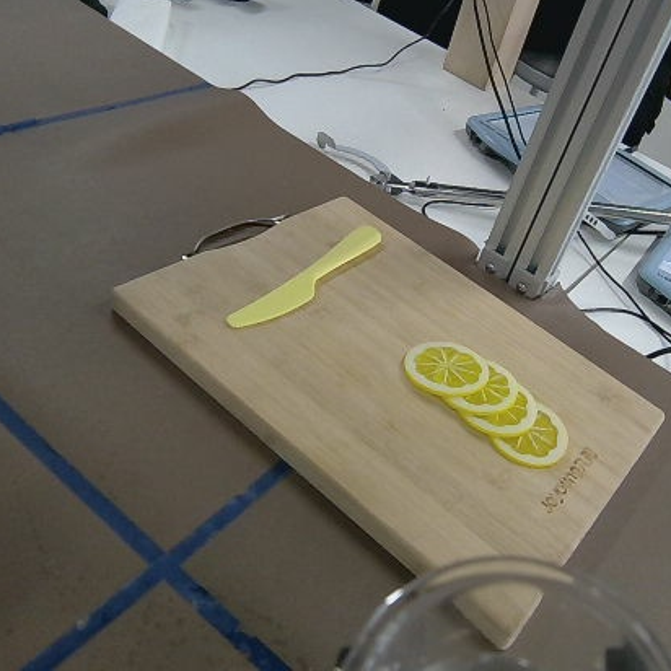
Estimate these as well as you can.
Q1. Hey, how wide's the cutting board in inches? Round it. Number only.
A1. 13

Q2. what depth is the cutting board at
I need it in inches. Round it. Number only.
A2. 19

